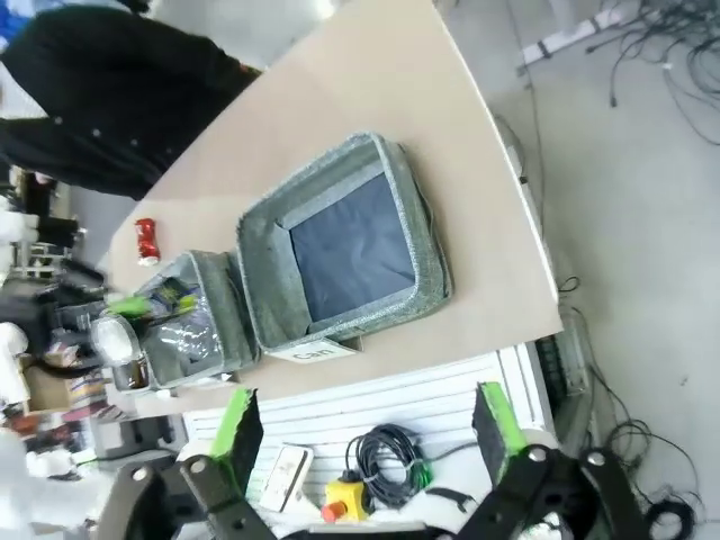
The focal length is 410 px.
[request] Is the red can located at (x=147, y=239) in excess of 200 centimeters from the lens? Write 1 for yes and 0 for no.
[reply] 0
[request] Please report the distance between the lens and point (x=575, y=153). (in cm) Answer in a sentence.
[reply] Point (x=575, y=153) sits about 114.9 centimeters away.
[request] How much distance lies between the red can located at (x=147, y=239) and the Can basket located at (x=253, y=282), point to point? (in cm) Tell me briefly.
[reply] approx 52.0 centimeters
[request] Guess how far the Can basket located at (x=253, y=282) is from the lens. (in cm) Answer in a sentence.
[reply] Its depth is about 61.5 centimeters.
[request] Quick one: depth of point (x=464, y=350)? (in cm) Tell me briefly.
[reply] Around 49.2 centimeters.
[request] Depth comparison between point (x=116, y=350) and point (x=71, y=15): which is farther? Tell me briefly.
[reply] Point (x=71, y=15), by depth.
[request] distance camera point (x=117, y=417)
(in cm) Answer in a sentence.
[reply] It's about 196.0 centimeters away.
